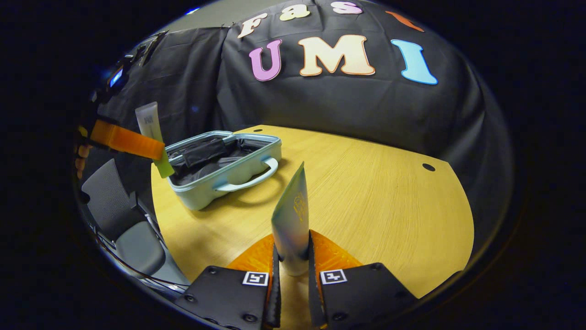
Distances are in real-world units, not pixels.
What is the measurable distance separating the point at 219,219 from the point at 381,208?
325 mm

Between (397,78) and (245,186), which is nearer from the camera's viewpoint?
(245,186)

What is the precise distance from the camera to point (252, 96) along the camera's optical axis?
809mm

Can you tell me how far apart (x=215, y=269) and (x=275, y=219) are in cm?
5.8

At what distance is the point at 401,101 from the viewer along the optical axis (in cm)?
42.5

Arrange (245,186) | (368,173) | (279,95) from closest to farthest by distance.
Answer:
(245,186) → (368,173) → (279,95)

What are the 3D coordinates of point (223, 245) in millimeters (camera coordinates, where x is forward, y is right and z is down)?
(193, -118, 145)

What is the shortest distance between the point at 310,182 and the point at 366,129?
44.9cm

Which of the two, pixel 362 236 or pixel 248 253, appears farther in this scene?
pixel 362 236

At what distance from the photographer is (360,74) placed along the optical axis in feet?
1.50

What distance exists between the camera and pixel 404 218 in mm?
215

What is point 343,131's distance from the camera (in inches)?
25.81

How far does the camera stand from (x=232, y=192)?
0.32 metres

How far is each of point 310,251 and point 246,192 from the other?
0.25 metres

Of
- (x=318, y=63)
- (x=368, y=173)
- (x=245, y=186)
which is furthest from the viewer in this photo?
(x=318, y=63)

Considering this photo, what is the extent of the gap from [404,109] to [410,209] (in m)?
0.48

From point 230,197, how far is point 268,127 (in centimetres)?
64.0

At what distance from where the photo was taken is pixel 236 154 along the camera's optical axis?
1.695 feet

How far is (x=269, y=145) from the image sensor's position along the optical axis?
37.3 centimetres

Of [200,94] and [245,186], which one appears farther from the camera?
[200,94]

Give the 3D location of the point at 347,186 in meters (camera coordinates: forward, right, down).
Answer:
(0.325, 0.126, 0.046)

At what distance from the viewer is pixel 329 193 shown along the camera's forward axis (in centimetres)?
30.9

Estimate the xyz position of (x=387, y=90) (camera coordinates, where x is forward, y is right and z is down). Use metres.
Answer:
(0.437, 0.392, -0.373)
